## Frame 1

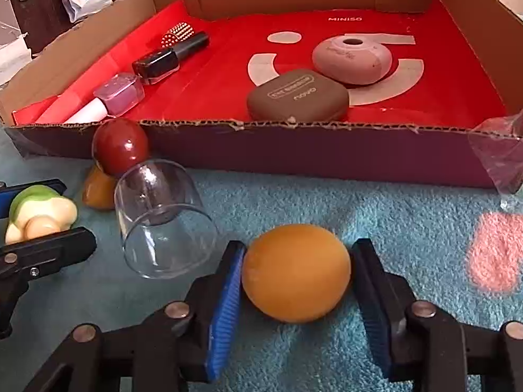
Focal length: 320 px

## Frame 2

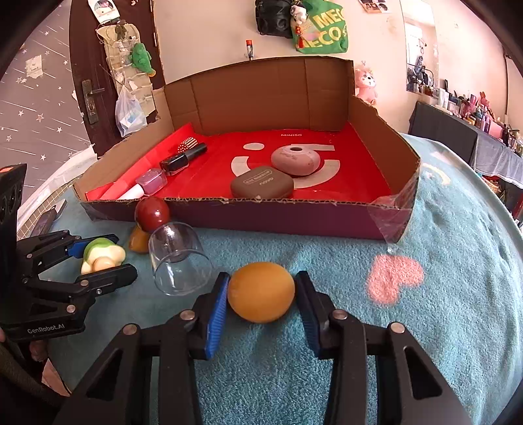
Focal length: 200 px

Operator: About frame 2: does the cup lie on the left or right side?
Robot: left
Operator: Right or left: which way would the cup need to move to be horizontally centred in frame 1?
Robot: right
